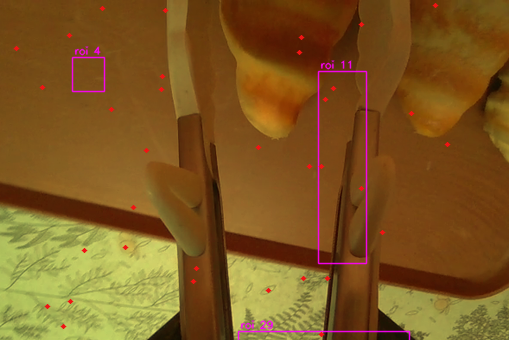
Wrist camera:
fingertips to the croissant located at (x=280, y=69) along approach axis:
9 cm
